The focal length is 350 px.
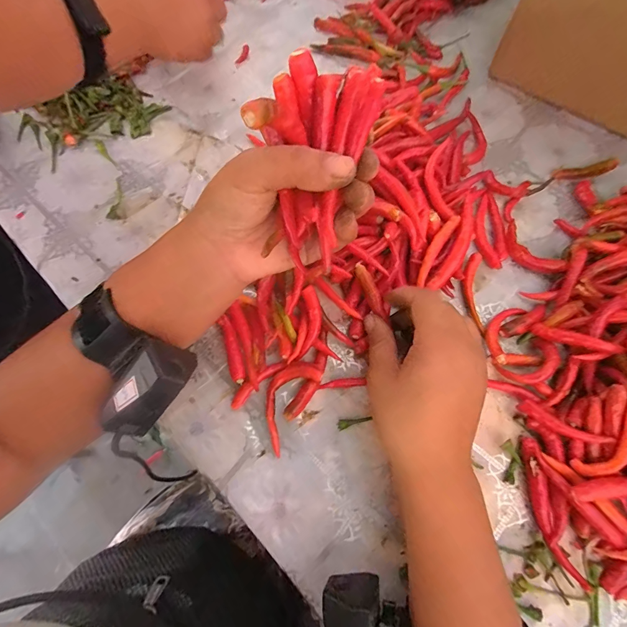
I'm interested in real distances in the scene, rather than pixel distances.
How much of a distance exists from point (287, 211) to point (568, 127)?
14.12 inches

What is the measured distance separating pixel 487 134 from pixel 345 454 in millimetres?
350

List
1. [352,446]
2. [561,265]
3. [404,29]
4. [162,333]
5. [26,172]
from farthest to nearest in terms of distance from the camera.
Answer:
[404,29] > [26,172] > [561,265] > [352,446] > [162,333]

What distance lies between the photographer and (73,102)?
371mm

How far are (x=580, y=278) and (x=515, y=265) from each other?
4.8 centimetres

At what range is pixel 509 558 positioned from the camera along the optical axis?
0.793 ft

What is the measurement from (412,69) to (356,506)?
1.431 feet

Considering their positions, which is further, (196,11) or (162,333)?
(196,11)

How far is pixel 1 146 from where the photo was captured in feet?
1.163

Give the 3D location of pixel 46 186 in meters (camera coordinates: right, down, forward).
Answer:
(-0.253, -0.120, 0.333)

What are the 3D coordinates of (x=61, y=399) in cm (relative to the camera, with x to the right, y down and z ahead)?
(-16.2, 5.5, 22.7)

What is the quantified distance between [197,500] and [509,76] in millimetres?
611

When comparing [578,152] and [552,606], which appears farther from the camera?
[578,152]

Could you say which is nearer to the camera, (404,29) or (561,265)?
(561,265)

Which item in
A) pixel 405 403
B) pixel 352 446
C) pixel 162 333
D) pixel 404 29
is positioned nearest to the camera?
pixel 405 403

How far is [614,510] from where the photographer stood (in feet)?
0.769

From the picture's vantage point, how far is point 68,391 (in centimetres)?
22.6

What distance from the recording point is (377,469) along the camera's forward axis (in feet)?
0.849

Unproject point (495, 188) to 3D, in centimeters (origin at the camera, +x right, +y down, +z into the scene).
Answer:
(17.3, -11.9, 33.5)

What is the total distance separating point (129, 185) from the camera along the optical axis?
0.338m

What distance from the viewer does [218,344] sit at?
291 millimetres

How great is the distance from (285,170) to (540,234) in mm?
269

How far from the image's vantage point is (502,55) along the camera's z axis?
0.372m
